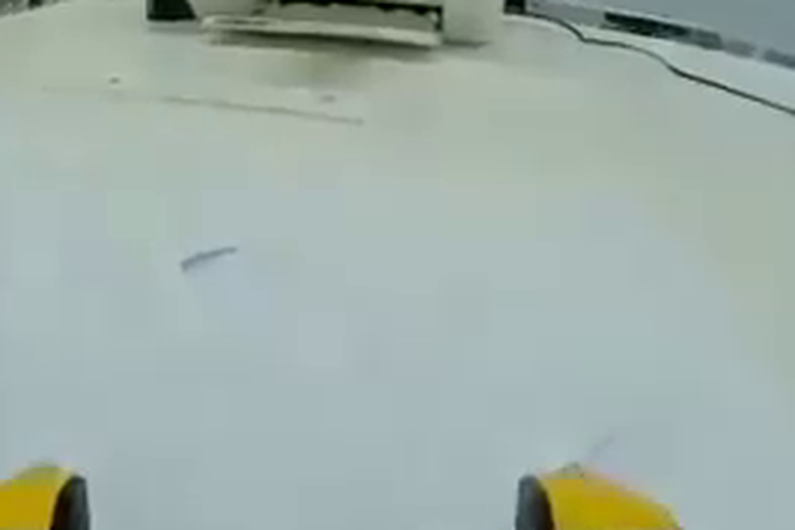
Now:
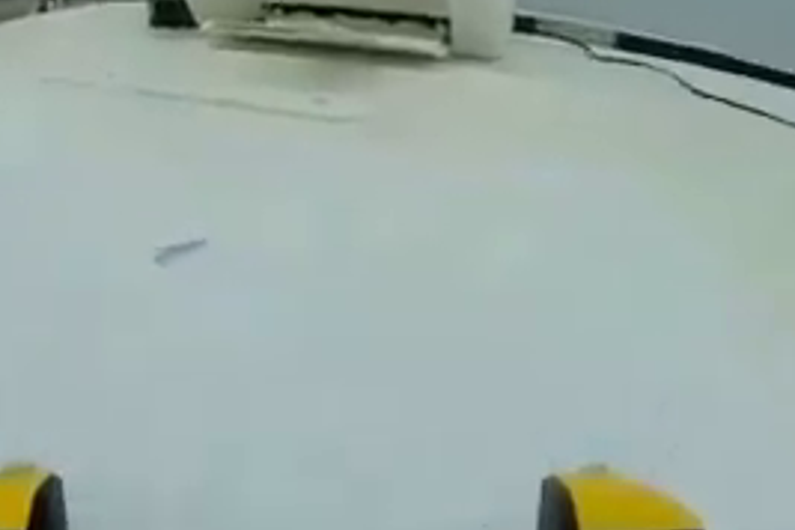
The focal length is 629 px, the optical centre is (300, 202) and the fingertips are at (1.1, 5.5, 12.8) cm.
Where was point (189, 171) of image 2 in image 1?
[201, 179]
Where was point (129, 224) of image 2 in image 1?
[141, 232]
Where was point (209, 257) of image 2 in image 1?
[223, 263]
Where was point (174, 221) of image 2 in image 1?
[185, 227]
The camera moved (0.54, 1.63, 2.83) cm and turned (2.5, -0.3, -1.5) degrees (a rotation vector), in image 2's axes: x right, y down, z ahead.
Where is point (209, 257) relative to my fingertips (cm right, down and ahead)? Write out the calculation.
Match in image 1: (223, 263)
Lens distortion: small
Corrected for the turn = (223, 263) rotated by (-2.5, 0.3, 1.5) degrees = (224, 289)
Shift in y = 289 - 257 = 32 px
Pixels from centre = 289 - 202 = 87 px
Depth = (focal length · move down - pixels from centre · move ahead) / shift = (629 · 1.63 - 87 · 2.83) / 32 = (1025.27 - 246.21) / 32 = 779.06 / 32 = 24.3 cm
Right of the camera = (x - centre x) · depth / focal length = (209 - 300) · 24.3 / 629 = -3.5 cm
Down from the camera = (y - centre y) · depth / focal length = (257 - 202) · 24.3 / 629 = 2.1 cm
From the fingertips = (right, down, depth) - fingertips = (-3.5, 2.1, 24.3) - (1.1, 5.5, 12.8) = (-4.6, -3.4, 11.5) cm
Between the fingers? no
